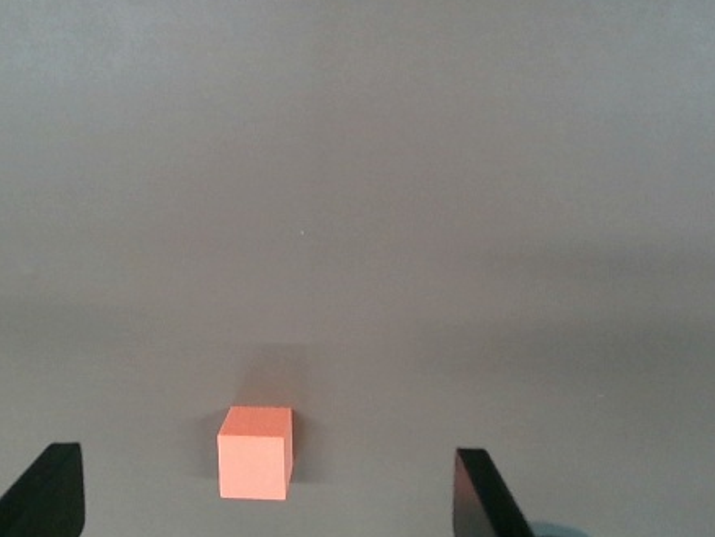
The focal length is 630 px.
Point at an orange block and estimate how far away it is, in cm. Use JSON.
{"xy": [255, 438], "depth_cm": 56.6}
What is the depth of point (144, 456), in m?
0.64
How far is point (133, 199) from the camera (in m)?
0.59
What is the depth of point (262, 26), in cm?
55.1
